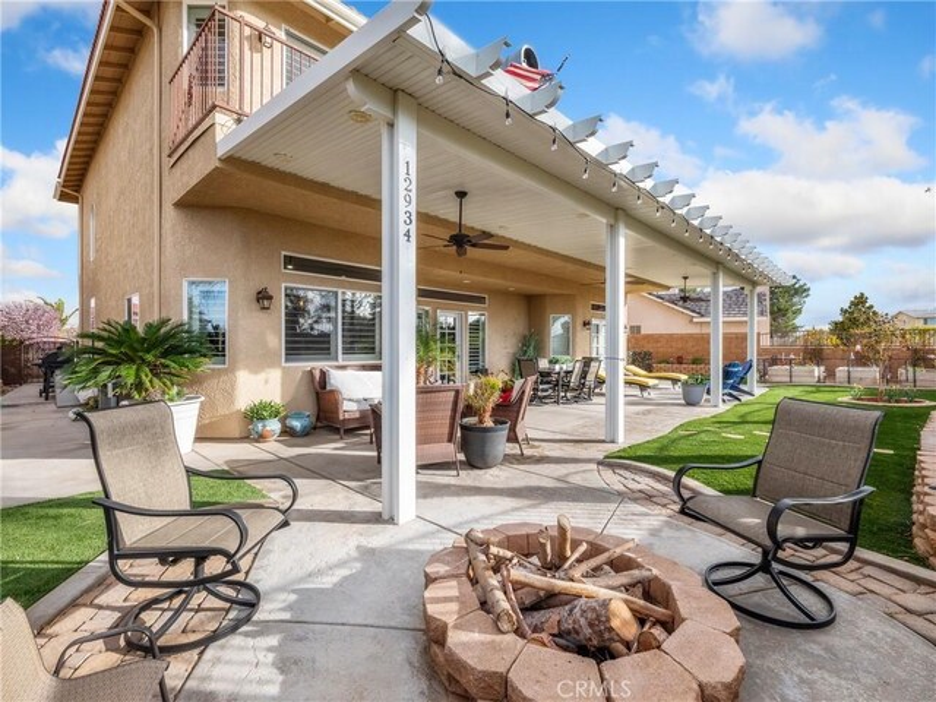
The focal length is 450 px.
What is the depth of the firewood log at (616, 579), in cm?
217.6
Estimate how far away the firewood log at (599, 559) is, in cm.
233.4
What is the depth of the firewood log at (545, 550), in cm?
248.6
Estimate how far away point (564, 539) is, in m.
2.424
